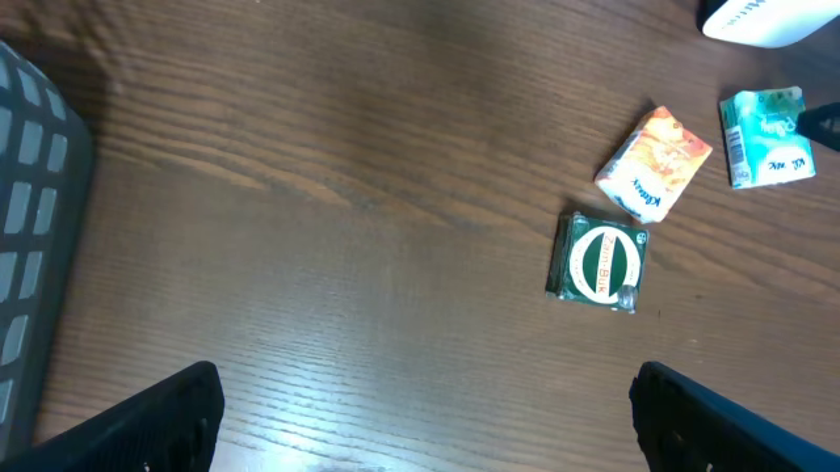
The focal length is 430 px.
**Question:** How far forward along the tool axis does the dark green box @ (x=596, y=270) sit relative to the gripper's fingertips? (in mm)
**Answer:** 196 mm

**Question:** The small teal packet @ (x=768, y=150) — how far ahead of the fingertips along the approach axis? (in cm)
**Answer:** 25.3 cm

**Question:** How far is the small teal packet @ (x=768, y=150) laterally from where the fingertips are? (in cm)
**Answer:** 26.8 cm right

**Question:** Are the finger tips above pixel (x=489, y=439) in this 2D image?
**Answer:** yes

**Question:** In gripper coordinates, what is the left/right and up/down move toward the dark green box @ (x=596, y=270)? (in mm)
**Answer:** 126 mm right, then 86 mm down

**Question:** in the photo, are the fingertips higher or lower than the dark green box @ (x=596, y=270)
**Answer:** lower

